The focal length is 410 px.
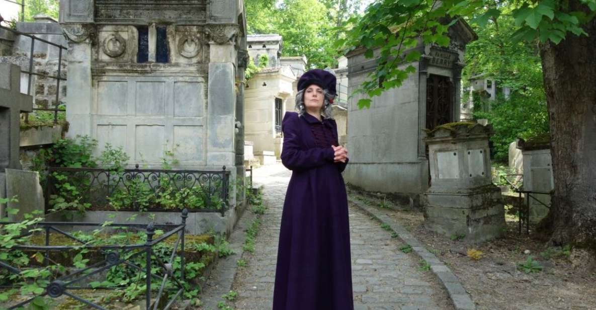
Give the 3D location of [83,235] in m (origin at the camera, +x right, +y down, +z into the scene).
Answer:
(-2.15, 0.80, 4.10)

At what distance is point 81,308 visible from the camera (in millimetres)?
3312

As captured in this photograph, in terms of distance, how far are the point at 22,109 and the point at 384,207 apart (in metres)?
7.63

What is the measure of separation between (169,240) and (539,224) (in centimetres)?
591

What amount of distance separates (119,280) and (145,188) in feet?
9.03

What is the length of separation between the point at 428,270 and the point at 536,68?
8.60m

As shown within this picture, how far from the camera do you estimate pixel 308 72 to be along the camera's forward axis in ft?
11.0

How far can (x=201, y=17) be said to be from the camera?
707 cm

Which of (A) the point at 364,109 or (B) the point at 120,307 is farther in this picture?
(A) the point at 364,109

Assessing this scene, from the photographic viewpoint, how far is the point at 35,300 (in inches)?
97.8

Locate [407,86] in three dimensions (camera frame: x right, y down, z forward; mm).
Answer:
(2723, -1705, 10156)

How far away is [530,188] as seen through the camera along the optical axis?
877 cm

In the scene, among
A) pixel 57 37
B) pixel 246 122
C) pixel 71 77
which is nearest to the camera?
pixel 71 77

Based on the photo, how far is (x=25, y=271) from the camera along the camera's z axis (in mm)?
2689

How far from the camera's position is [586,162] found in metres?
5.70

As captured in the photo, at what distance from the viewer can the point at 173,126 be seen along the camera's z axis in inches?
279

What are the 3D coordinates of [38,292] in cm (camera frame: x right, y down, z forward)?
(-157, 83, 247)

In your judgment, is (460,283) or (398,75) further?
(398,75)

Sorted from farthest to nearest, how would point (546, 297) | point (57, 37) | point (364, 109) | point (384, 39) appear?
1. point (364, 109)
2. point (57, 37)
3. point (384, 39)
4. point (546, 297)

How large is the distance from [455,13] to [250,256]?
4325mm

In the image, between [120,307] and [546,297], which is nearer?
[120,307]

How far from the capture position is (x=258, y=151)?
941 inches

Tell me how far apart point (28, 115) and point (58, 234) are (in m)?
1.99
